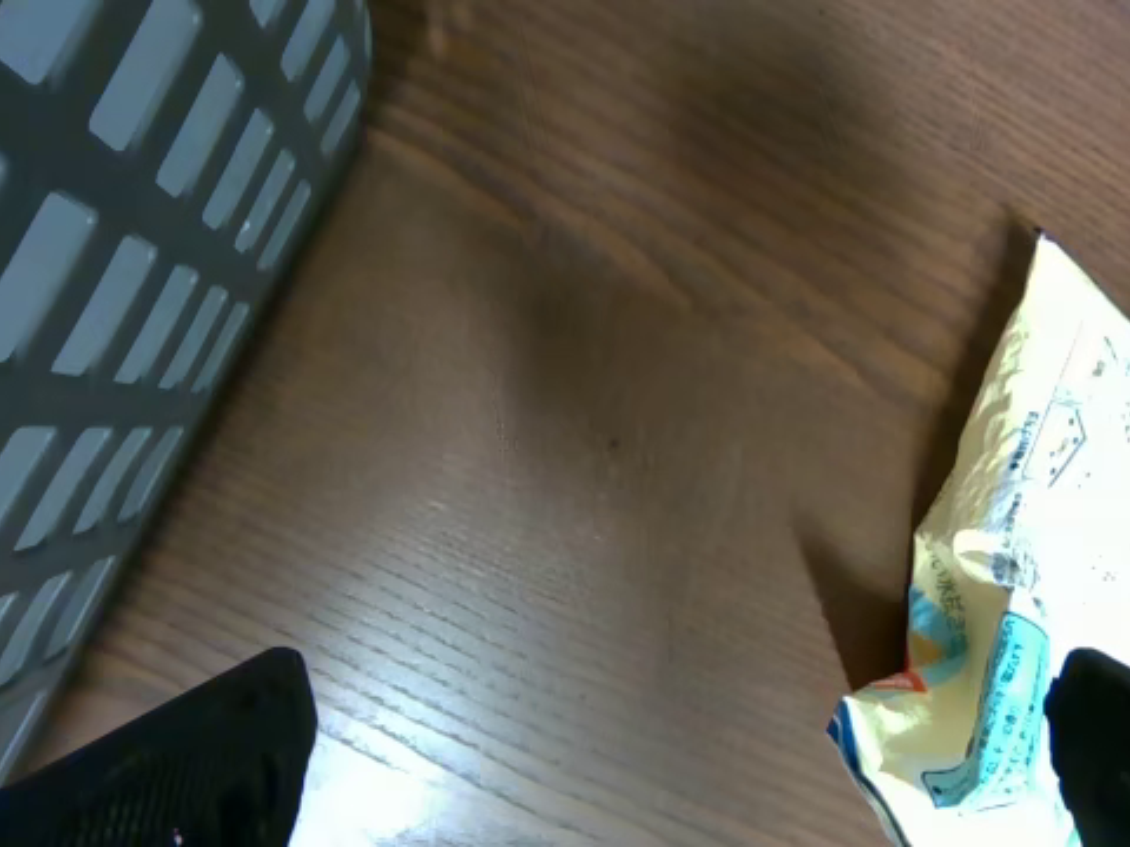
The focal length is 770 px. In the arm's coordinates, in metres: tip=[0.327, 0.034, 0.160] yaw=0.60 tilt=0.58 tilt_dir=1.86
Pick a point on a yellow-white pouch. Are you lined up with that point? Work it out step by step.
Yellow-white pouch: at (1058, 563)
Spot straight below the gripper: (573, 566)
Offset right in the picture ≈ 0.154 m
Offset up in the picture ≈ 0.004 m
Picture right, in the arm's axes = (cos(yaw), sin(yaw)) = (cos(0.60), sin(0.60)) = (0.825, 0.565)
Picture up, in the arm's axes = (-sin(yaw), cos(yaw)) = (-0.565, 0.825)
Move = offset right × picture right + offset up × picture up = 0.154 × (0.825, 0.565) + 0.004 × (-0.565, 0.825) = (0.125, 0.090) m
Target = tip + move = (0.327, 0.034) + (0.125, 0.090) = (0.452, 0.124) m
Distance to move = √(0.125² + 0.090²) = 0.154 m
Lined up (within 0.02 m)? 0.154 ≥ 0.02, so no
